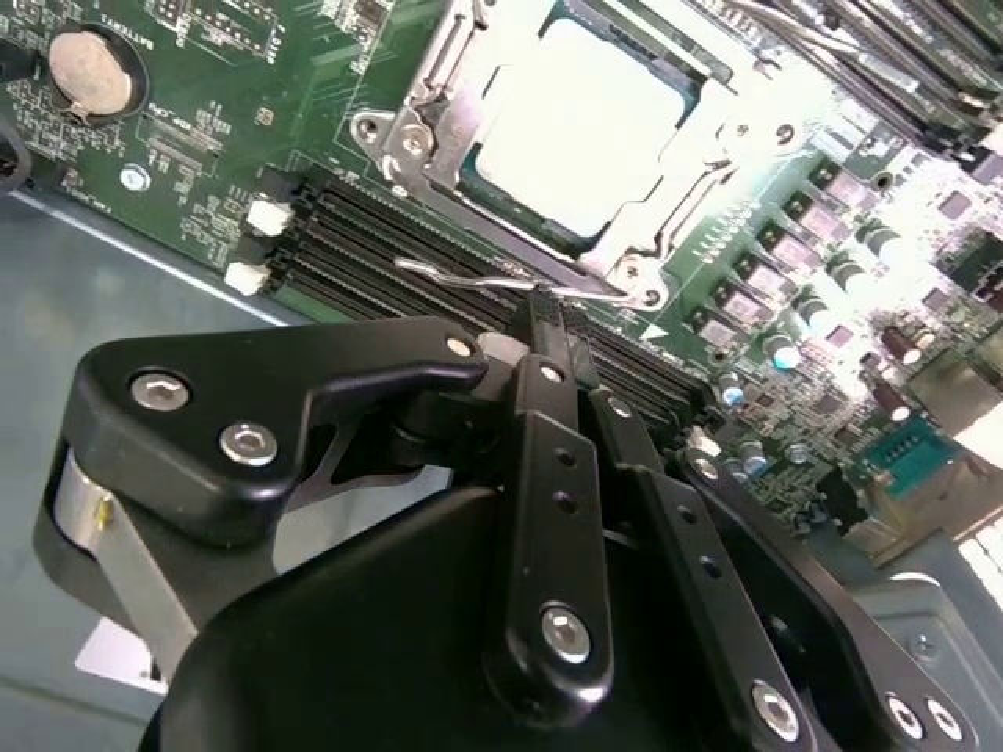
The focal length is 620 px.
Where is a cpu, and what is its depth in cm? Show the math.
Location: (580, 118)
Edges: (531, 207), (634, 59)
Span in pixels = sqrt((634 - 531)^2 + (207 - 59)^2) = 180 px
Physical span: about 4.3 cm
Depth = focal length * physical span / span in pixels = 620 * 4.3 / 180 = 14.8 cm
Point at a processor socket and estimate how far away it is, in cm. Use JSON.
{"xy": [472, 141], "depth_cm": 15.9}
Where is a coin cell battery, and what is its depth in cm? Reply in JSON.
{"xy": [83, 71], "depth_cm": 15.4}
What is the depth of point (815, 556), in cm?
23.1
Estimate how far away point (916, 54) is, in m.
0.147
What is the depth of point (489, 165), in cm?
16.1
